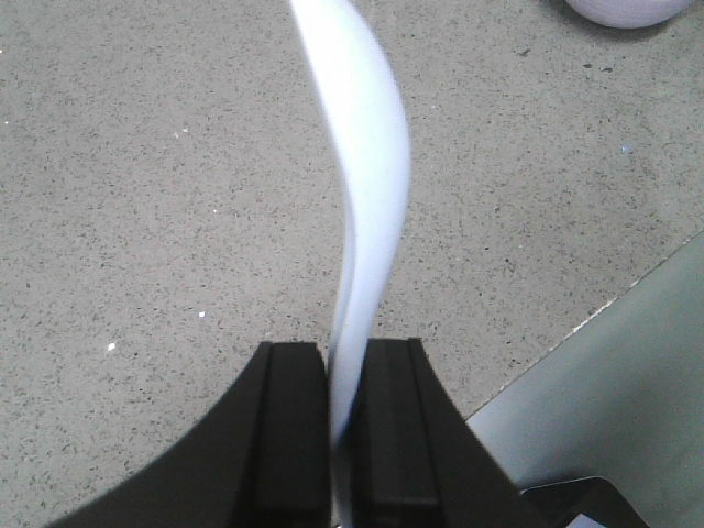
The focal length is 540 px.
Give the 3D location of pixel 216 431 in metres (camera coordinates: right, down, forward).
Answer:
(-0.017, 0.027, 0.078)

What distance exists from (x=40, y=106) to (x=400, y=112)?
0.437 m

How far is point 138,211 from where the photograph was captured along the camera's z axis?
399mm

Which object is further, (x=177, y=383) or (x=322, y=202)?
(x=322, y=202)

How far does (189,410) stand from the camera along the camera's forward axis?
1.089 ft

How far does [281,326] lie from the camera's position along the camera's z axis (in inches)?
14.13

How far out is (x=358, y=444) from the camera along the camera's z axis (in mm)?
88

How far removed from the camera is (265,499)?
0.245 feet

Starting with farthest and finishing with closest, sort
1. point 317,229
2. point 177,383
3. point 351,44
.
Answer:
point 317,229 > point 177,383 > point 351,44

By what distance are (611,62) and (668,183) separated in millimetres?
128

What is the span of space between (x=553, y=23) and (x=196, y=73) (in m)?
0.324

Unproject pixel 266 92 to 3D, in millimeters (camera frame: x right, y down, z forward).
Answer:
(-61, -125, 457)

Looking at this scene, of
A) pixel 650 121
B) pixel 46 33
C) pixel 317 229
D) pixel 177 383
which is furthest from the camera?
pixel 46 33

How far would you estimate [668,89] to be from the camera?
0.461 m

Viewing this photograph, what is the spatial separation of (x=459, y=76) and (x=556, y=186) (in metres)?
0.129

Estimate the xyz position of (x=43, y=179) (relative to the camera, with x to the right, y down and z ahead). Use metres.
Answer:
(-0.222, -0.047, 0.411)

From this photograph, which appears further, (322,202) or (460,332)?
(322,202)

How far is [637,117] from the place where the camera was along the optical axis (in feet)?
1.465

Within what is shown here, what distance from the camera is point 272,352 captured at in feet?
0.345

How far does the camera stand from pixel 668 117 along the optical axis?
0.447 metres

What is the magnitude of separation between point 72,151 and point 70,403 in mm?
196

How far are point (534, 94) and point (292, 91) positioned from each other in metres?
0.203

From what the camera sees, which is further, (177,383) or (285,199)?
(285,199)
